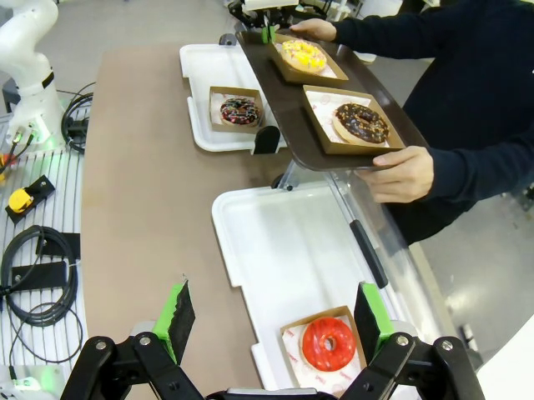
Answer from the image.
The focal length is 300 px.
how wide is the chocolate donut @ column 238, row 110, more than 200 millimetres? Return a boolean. False
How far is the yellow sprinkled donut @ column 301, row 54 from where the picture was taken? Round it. 50 centimetres
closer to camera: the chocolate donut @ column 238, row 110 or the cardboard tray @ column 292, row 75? The cardboard tray
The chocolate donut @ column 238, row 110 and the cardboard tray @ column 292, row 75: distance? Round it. 23 centimetres
